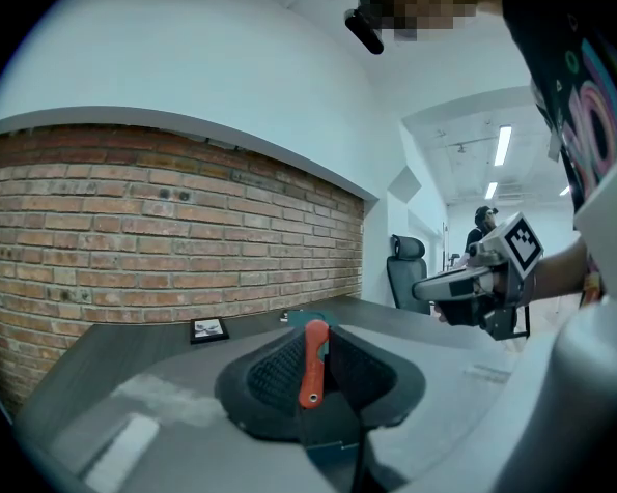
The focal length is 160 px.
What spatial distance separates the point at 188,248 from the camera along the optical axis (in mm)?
456

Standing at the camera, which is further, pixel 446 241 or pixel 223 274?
pixel 446 241

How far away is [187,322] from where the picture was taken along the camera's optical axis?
42.5cm

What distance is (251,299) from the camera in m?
0.59

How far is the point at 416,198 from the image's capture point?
1.50m

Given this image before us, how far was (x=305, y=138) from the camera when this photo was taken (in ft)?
1.95

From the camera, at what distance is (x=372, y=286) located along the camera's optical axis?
3.293 ft

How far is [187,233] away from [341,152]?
0.80m

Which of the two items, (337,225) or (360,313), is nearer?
(360,313)

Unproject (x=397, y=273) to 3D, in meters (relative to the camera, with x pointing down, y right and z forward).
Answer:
(0.163, 0.524, 0.836)

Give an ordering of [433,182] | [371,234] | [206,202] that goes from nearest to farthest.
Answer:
[206,202]
[371,234]
[433,182]

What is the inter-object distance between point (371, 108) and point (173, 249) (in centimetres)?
168.7

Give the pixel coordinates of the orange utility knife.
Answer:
(311, 356)

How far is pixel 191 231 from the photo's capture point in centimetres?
46.3

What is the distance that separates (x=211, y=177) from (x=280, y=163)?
32.0cm

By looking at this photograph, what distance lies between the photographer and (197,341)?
341 mm

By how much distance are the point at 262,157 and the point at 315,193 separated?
0.32m

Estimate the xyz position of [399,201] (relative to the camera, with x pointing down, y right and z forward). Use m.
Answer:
(-0.349, 0.700, 1.072)
